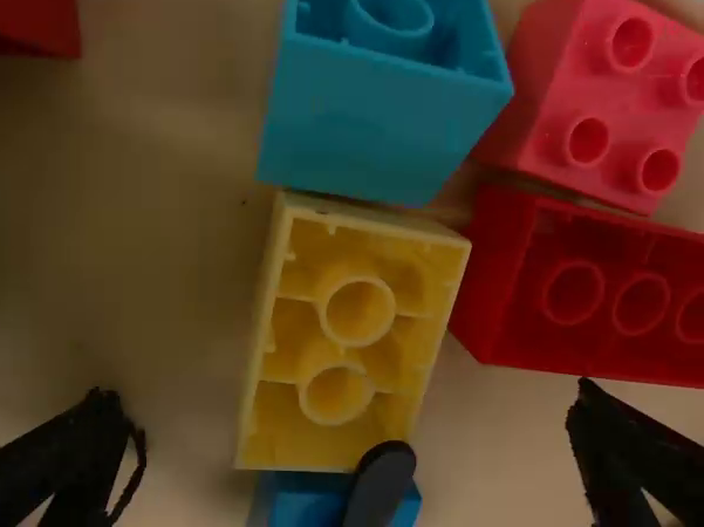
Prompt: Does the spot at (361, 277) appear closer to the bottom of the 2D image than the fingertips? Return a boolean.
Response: false

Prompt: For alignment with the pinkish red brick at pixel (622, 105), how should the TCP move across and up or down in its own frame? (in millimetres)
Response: 50 millimetres right, then 60 millimetres up

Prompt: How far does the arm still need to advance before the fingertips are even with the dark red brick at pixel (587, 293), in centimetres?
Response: approx. 0.9 centimetres

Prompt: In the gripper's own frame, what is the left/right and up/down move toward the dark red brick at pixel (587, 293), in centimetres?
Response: 5.0 centimetres right, then 2.4 centimetres up

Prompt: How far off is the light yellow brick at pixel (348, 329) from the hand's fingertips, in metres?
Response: approx. 0.023 metres

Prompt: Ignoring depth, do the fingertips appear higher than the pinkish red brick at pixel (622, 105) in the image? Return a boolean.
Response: false

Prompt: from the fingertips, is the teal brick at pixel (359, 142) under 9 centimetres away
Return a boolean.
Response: true

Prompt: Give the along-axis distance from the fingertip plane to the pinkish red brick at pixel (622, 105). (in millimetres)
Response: approx. 14 millimetres

